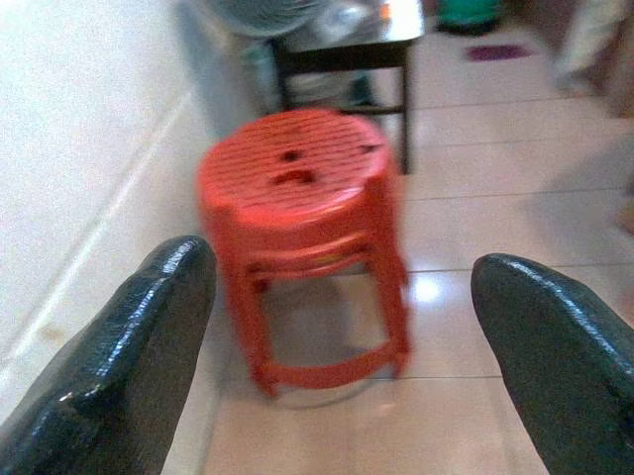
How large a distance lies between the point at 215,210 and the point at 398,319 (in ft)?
1.294

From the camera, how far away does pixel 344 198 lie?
0.538 m

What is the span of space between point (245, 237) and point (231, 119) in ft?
1.700

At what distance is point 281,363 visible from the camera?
2.864 ft

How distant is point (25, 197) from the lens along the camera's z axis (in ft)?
1.347

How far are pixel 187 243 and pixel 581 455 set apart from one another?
84 millimetres

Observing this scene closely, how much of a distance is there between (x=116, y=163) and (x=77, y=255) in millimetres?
145

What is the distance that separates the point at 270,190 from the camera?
0.568 m

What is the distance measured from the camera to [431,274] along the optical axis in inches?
38.46

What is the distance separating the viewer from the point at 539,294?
0.248 ft

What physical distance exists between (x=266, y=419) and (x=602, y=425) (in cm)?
83.3

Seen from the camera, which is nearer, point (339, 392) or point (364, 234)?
point (364, 234)

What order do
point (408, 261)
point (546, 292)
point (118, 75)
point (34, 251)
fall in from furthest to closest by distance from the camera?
point (408, 261)
point (118, 75)
point (34, 251)
point (546, 292)

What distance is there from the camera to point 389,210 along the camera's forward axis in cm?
59.9

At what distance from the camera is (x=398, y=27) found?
1028 mm

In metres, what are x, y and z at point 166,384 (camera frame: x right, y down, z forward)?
(-0.027, 0.026, 0.072)

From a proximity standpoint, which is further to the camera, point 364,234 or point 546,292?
point 364,234

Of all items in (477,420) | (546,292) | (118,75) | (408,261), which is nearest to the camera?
(546,292)

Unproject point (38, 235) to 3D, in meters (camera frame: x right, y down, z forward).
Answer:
(-0.295, -0.003, 0.423)

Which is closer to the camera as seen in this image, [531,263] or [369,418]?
[531,263]

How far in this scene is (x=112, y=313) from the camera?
0.217 feet

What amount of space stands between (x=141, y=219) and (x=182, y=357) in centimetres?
58.0

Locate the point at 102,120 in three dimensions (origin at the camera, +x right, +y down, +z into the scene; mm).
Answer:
(-285, -155, 530)
